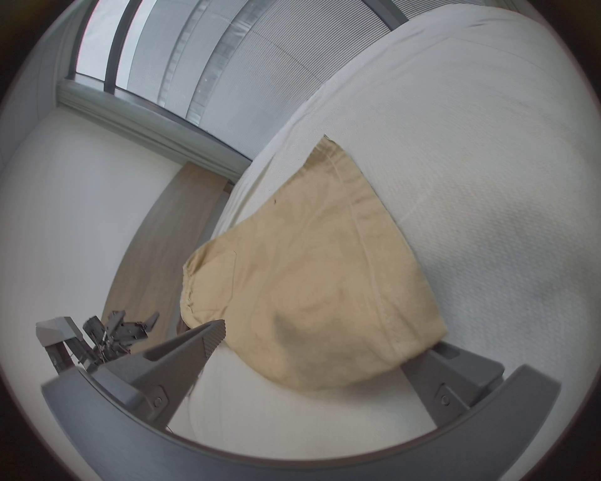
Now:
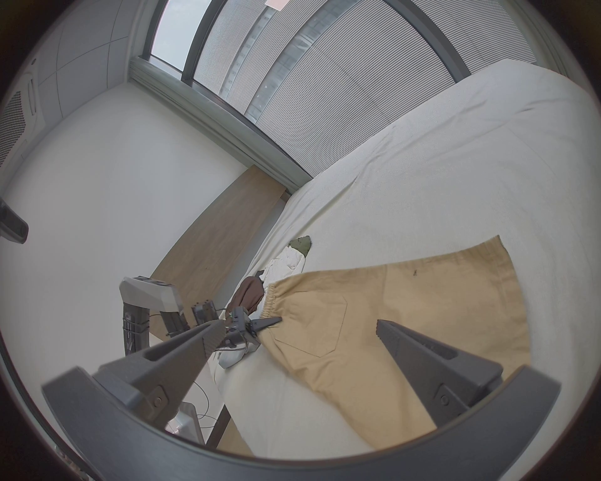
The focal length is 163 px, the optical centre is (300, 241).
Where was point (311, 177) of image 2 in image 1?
[251, 160]
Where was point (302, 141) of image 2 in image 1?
[234, 124]
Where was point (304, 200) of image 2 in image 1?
[242, 187]
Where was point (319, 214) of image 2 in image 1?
[248, 197]
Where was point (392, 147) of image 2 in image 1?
[320, 100]
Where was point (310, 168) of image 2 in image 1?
[251, 152]
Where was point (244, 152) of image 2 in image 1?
[175, 149]
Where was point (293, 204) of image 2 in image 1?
[234, 194]
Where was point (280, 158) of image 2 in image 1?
[214, 147]
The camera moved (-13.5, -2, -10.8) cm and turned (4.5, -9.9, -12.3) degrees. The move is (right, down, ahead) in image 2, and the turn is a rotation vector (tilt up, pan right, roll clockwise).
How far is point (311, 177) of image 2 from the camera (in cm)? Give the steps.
Same point in image 1: (251, 160)
Lens distortion: too large to triangulate
Depth by eye ≈ 137.5 cm
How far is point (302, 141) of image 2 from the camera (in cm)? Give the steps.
Same point in image 1: (234, 124)
Lens distortion: too large to triangulate
Depth by eye ≈ 120.8 cm
